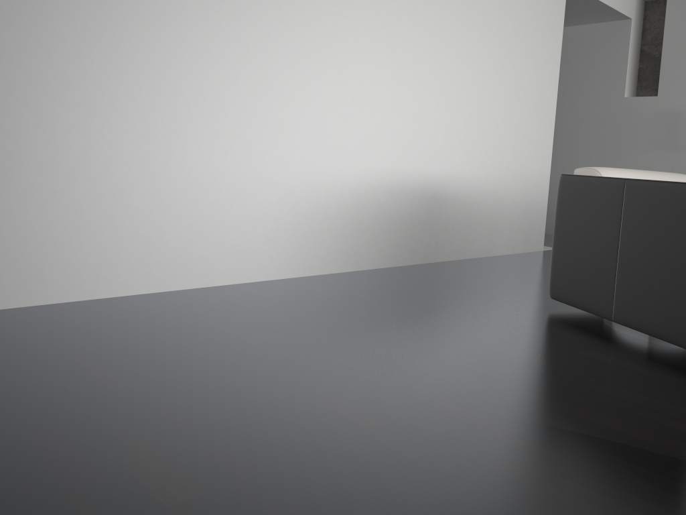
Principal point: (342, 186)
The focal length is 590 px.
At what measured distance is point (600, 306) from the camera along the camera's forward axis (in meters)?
2.56

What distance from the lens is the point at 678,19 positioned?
5597 mm

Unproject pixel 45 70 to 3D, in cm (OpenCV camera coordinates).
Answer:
(-113, -44, 223)

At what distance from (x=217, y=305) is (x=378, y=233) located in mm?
1351

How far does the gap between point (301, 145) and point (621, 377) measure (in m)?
1.84

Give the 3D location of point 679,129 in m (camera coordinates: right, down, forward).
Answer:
(3.18, -0.54, 5.57)

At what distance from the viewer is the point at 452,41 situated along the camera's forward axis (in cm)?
394

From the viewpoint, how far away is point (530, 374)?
192 centimetres

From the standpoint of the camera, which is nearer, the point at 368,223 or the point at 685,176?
the point at 685,176

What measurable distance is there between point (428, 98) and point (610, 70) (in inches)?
126

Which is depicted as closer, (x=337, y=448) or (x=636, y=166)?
(x=337, y=448)

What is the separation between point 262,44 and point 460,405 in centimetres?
196

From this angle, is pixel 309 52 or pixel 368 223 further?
pixel 368 223

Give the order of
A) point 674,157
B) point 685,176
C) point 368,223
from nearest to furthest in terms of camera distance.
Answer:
point 685,176
point 368,223
point 674,157

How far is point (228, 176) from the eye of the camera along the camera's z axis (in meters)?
2.83

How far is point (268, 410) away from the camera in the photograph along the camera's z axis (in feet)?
4.94

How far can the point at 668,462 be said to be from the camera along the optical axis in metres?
1.38

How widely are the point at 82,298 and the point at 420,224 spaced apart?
215cm

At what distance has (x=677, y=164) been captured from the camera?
5.58m

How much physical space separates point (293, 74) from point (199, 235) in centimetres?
95

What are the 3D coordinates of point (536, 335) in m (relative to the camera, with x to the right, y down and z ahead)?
(0.78, 0.60, 2.38)

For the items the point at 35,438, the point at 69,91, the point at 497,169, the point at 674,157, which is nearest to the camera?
the point at 35,438

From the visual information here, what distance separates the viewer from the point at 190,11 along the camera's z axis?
262 cm
